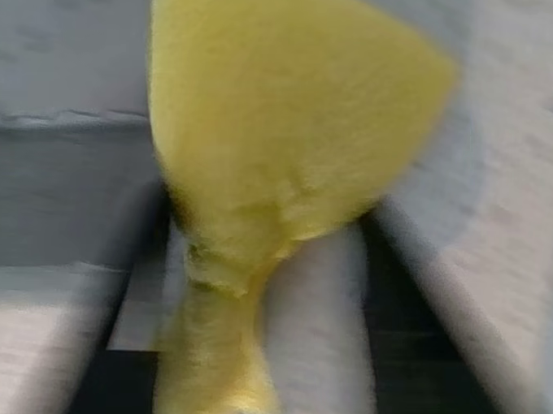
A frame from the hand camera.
Operator: Range to point (548,238)? Round it. Tell me briefly.
Robot: In camera coordinates, point (548,238) has a depth of 14 cm.
Operator: Range to point (452,118)? Round it. Tell me briefly.
Robot: In camera coordinates, point (452,118) has a depth of 13 cm.
Operator: Range to point (476,111)? Round it. Tell me briefly.
Robot: In camera coordinates, point (476,111) has a depth of 13 cm.
Operator: Range to point (507,68)? Round it. Tell me briefly.
Robot: In camera coordinates, point (507,68) has a depth of 12 cm.
Operator: Range to point (541,209)? Round it. Tell me briefly.
Robot: In camera coordinates, point (541,209) has a depth of 13 cm.
Operator: Range to point (506,200)? Round it. Tell me briefly.
Robot: In camera coordinates, point (506,200) has a depth of 13 cm.
Operator: In three-dimensional space, how far apart are point (506,200) and point (476,111)? Round it. Tell me briefly.
Robot: The straight-line distance between point (506,200) and point (476,111) is 2 cm.
Operator: i need the depth for point (455,185)
Round it. Tell me briefly.
Robot: The estimated depth of point (455,185) from the camera is 13 cm.
